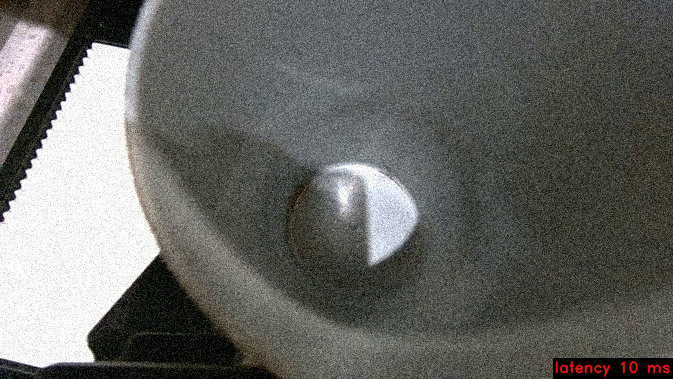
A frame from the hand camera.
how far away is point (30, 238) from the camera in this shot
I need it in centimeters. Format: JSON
{"result_cm": 14.9}
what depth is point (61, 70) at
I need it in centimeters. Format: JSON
{"result_cm": 17.4}
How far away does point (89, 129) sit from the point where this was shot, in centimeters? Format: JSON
{"result_cm": 16.5}
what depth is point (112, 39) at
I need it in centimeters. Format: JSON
{"result_cm": 18.0}
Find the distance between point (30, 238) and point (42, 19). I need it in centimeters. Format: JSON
{"result_cm": 15.1}
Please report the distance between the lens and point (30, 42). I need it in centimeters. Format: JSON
{"result_cm": 20.8}
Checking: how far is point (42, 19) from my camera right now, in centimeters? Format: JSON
{"result_cm": 21.2}
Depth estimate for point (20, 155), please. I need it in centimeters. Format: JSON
{"result_cm": 16.0}
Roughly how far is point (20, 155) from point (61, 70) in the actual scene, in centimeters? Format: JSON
{"result_cm": 4.8}
